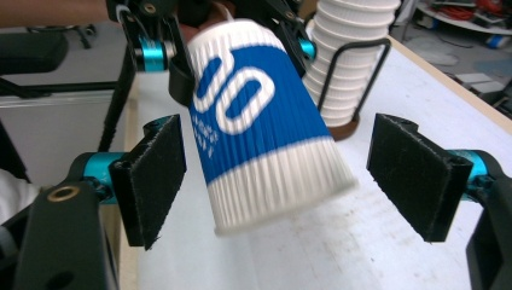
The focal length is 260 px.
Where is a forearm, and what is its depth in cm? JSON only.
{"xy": [22, 12], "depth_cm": 23.3}
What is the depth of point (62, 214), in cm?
5.8
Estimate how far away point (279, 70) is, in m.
0.12
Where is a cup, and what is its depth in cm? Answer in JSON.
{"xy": [274, 168], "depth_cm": 10.0}
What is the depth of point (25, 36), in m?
0.36
